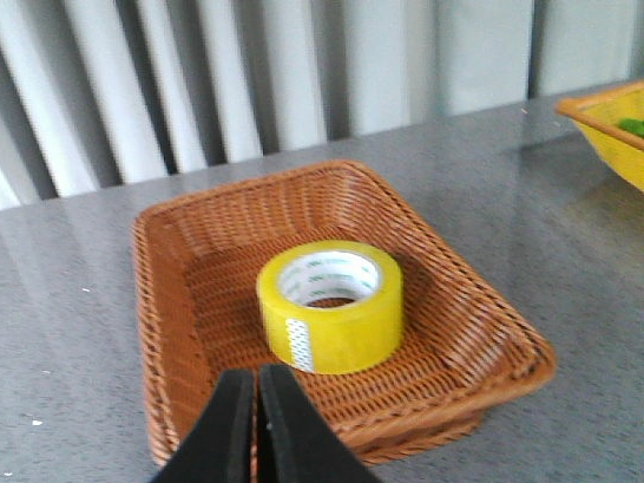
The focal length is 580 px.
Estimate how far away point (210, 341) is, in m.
0.475
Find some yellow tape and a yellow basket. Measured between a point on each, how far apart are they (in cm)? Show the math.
Yellow tape: pixel (343, 339), depth ≈ 40.6 cm
Yellow basket: pixel (598, 112), depth ≈ 66.2 cm
Gap in the image plane ≈ 39.1 cm
Depth gap = 66.2 - 40.6 = 25.6 cm
Total distance = √(gap in the image plane² + depth gap²) = √(39.1² + 25.6²) = 46.7 cm
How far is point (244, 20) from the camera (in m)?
0.724
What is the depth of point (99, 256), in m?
0.639
